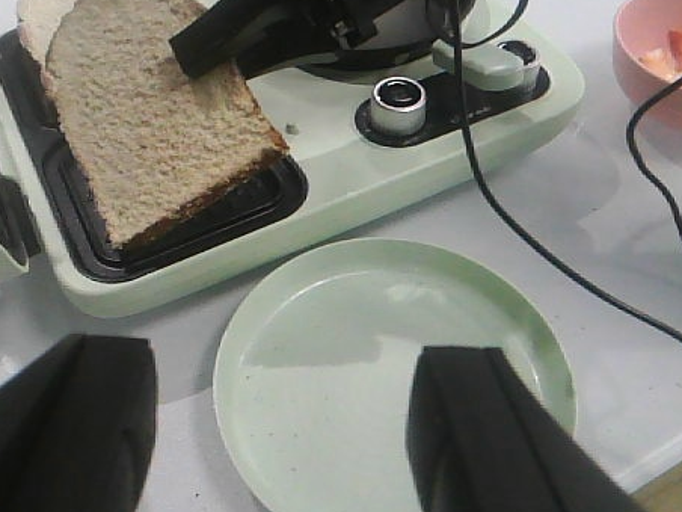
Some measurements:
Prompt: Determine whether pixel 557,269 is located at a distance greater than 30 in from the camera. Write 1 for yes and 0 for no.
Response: 0

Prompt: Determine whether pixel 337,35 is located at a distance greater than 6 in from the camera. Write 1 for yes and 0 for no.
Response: 1

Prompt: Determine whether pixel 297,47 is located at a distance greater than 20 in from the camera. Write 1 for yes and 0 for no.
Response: 0

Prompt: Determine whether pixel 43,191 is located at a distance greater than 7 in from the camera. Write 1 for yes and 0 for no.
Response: 1

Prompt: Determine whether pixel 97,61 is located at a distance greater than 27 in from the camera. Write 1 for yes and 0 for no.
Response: 0

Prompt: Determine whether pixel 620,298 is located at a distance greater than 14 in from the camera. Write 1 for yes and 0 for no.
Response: 1

